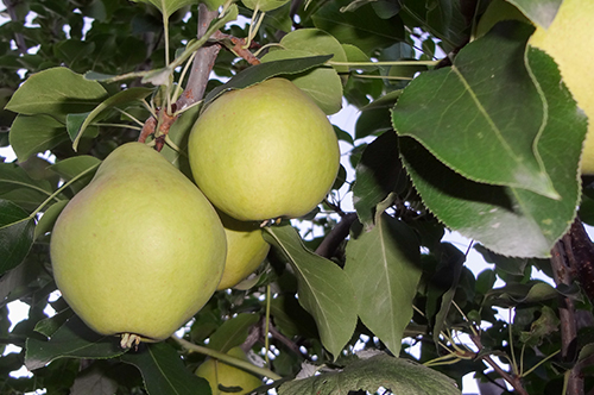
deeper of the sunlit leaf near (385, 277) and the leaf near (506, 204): The sunlit leaf.
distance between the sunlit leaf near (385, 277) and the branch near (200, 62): 159 mm.
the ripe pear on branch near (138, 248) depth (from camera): 349 mm.
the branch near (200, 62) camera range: 425 mm.
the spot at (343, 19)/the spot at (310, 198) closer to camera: The spot at (310, 198).
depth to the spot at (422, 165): 332 mm.
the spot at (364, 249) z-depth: 472 mm.
